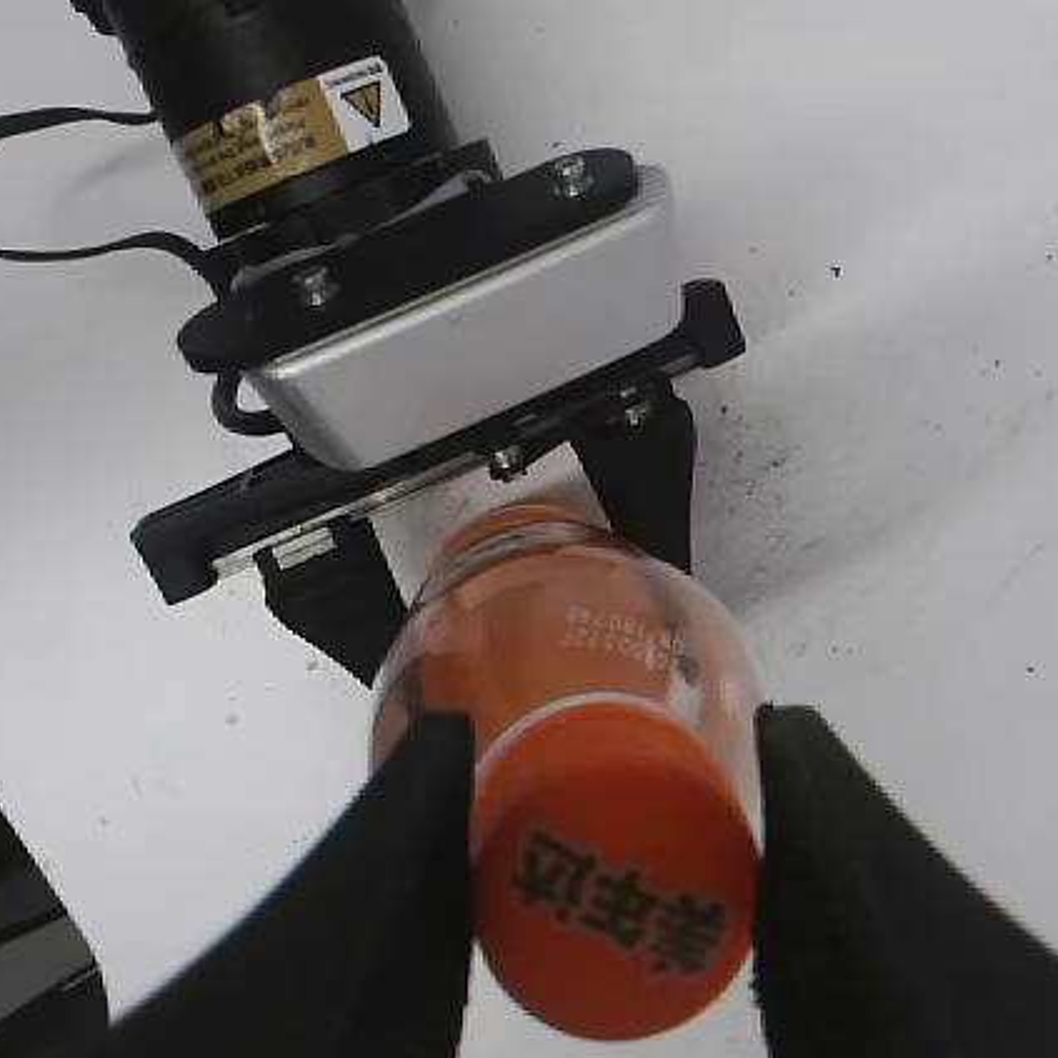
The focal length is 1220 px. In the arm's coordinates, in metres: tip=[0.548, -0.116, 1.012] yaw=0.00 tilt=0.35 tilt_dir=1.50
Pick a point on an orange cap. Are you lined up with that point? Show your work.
Orange cap: at (616, 899)
Spot straight below the gripper: (619, 810)
Offset right in the image ≈ -0.001 m
Offset up in the image ≈ -0.005 m
Image right, in the arm's axes = (cos(yaw), sin(yaw)) = (cos(0.00), sin(0.00)) = (1.000, 0.000)
Image up, in the arm's axes = (-sin(yaw), cos(yaw)) = (0.000, 1.000)
Move = offset right × image right + offset up × image up = -0.001 × (1.000, 0.000) + (-0.005) × (0.000, 1.000) = (-0.001, -0.005) m
Goal = tip + move = (0.548, -0.116) + (-0.001, -0.005) = (0.547, -0.121) m
Distance to move = √((-0.001)² + (-0.005)²) = 0.005 m
Lined up (within 0.02 m)? 0.005 < 0.02, so yes
